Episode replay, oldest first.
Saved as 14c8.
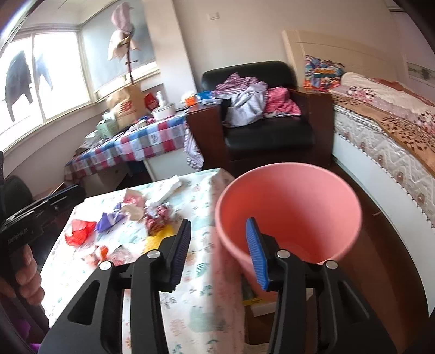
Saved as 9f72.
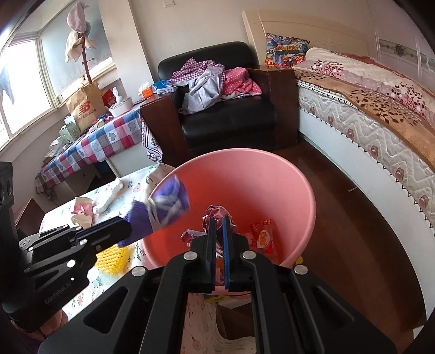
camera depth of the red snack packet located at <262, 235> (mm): 313
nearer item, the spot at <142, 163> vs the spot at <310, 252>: spot at <310, 252>
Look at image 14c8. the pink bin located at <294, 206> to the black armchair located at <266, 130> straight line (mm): 714
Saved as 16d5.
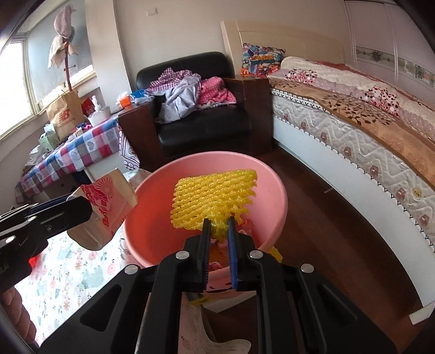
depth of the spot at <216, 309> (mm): 421
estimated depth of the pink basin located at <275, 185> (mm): 222
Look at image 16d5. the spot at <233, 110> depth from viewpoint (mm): 1008
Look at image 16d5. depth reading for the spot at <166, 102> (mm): 934
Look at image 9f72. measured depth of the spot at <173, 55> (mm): 1167
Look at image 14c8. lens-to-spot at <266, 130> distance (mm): 950
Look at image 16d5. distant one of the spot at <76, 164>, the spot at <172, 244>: spot at <76, 164>
